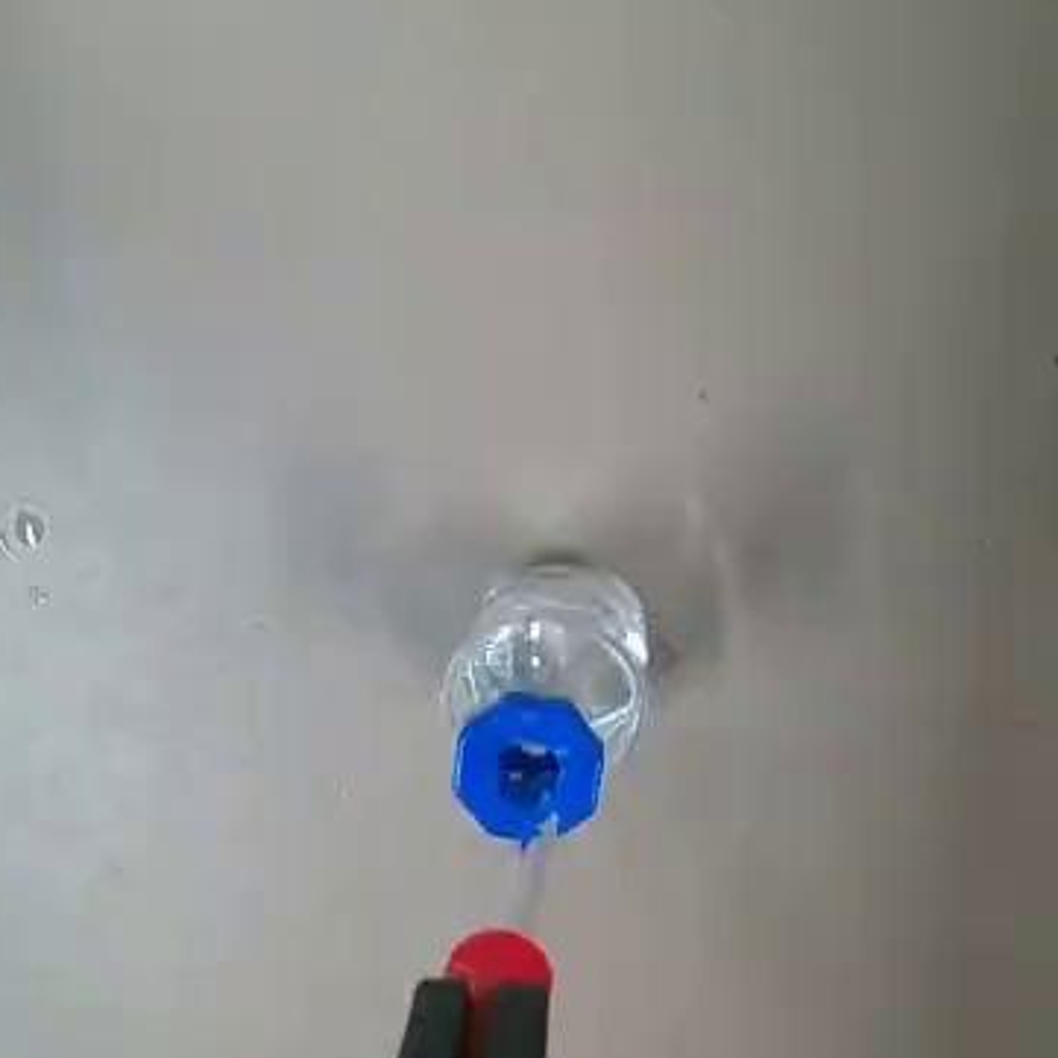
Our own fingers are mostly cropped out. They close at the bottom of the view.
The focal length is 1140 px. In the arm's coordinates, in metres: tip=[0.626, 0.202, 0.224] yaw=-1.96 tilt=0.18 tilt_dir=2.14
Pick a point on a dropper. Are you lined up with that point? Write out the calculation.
Dropper: pixel (502, 959)
Going straight down, the gripper lands at: (561, 753)
Error right in the picture ≈ 0.002 m
Error up in the picture ≈ 0.011 m (measured in the arm's xy plane; from this camera angle, the point appears below the landing spot)
Picture right, in the arm's axes = (cos(yaw), sin(yaw)) = (cos(-1.96), sin(-1.96)) = (-0.379, -0.925)
Picture up, in the arm's axes = (-sin(yaw), cos(yaw)) = (0.925, -0.379)
Move = error right × picture right + error up × picture up = 0.002 × (-0.379, -0.925) + 0.011 × (0.925, -0.379) = (0.009, -0.006) m
Goal = tip + move = (0.626, 0.202) + (0.009, -0.006) = (0.635, 0.196) m
Distance to move = √(0.009² + (-0.006)²) = 0.011 m
Lined up (within 0.02 m)? 0.011 < 0.02, so yes
